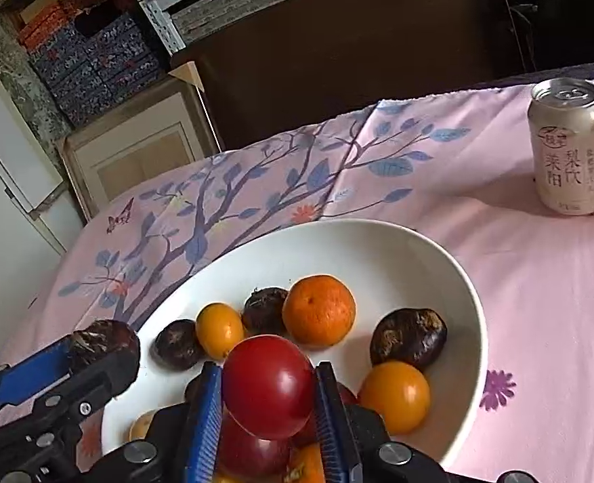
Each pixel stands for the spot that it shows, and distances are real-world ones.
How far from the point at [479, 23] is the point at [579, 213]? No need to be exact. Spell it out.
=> Eight hundred eighteen millimetres.
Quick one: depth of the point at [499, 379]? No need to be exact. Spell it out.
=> Two hundred five millimetres.
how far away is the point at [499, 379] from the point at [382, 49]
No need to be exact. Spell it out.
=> Nine hundred fifty-eight millimetres.
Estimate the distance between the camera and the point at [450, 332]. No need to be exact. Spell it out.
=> Two hundred twenty-two millimetres.
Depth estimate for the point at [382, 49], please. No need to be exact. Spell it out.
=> Nine hundred seventy-two millimetres.
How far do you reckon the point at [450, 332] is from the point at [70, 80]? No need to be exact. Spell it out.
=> One thousand five hundred seventy-one millimetres.
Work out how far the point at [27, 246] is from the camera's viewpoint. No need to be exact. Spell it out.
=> One thousand two hundred fifty-four millimetres.
